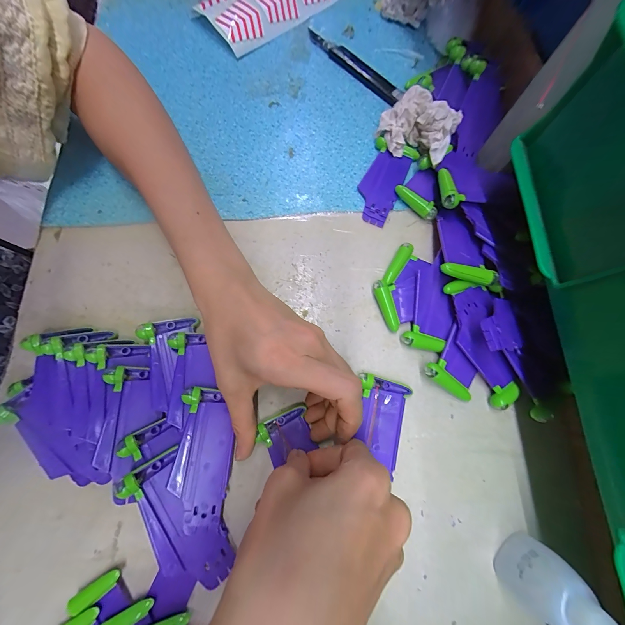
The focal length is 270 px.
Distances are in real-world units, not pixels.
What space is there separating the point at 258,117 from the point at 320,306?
211 mm

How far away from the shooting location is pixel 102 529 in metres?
0.186

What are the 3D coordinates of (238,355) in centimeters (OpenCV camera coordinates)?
(-4.8, 2.8, 17.3)

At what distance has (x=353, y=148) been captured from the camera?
0.273m

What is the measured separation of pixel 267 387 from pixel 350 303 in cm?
9.9

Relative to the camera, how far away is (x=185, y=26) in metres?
0.303

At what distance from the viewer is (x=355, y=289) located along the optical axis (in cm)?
23.8

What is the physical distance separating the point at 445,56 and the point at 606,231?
0.258 m

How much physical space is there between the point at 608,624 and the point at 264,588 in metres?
0.171

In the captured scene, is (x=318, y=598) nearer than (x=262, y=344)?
Yes

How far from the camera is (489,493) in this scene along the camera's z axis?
0.654 ft

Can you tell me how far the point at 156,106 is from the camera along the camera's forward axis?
0.217 m

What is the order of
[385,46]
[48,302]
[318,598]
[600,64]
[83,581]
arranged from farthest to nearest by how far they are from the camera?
1. [385,46]
2. [48,302]
3. [83,581]
4. [600,64]
5. [318,598]

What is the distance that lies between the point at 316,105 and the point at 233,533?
38.9 centimetres

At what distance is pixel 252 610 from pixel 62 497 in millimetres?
186

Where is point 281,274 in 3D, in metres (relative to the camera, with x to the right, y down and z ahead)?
(-0.027, -0.033, 0.237)

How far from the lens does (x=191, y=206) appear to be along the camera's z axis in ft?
0.657

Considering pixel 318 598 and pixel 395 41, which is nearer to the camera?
pixel 318 598

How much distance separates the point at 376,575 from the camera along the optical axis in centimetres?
11.2

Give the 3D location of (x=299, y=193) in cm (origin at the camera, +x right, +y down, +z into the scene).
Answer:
(-1.2, -11.5, 25.8)

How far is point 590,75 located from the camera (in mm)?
147

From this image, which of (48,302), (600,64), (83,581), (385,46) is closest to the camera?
(600,64)

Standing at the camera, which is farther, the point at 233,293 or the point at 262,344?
the point at 233,293
